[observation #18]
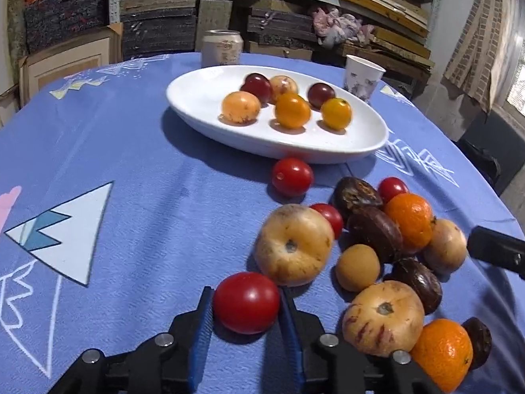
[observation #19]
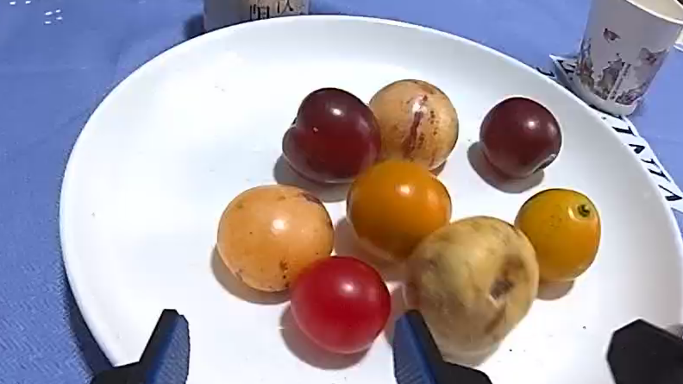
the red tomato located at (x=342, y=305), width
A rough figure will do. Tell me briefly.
Probably around 3 centimetres.

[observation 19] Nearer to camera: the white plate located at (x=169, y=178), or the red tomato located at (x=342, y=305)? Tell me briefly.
the red tomato

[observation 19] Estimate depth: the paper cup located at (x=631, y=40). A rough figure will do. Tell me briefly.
The paper cup located at (x=631, y=40) sits about 27 centimetres away.

